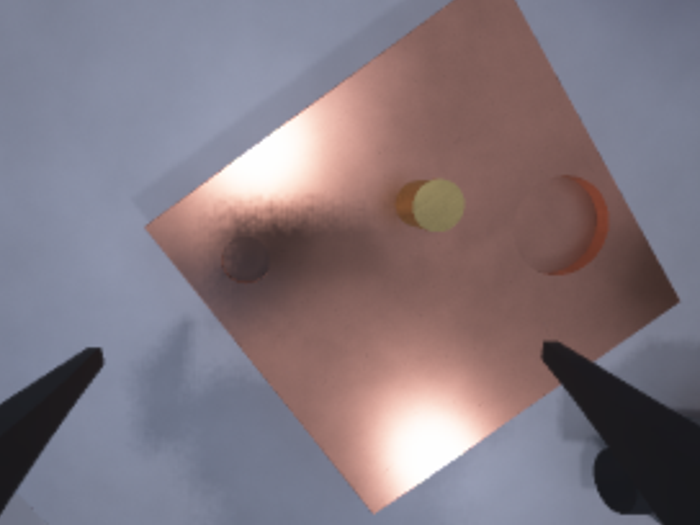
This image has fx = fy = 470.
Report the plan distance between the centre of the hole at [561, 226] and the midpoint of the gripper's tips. 12.8 centimetres
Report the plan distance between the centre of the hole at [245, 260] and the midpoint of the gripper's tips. 2.7 centimetres
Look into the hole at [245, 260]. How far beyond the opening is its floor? 0.3 centimetres
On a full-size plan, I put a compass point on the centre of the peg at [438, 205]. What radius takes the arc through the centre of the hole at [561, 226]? 7.2 centimetres
